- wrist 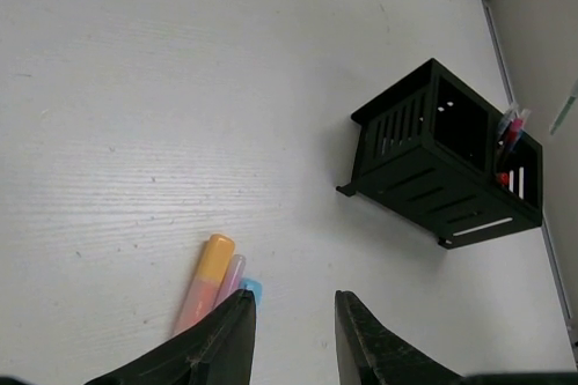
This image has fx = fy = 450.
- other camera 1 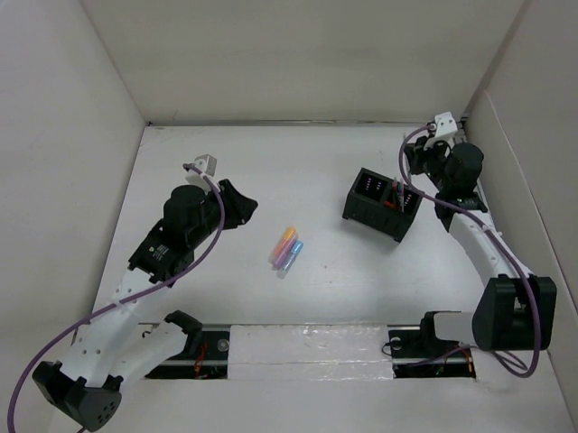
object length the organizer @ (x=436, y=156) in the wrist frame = 22.1 cm
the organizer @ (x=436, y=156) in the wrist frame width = 14.9 cm
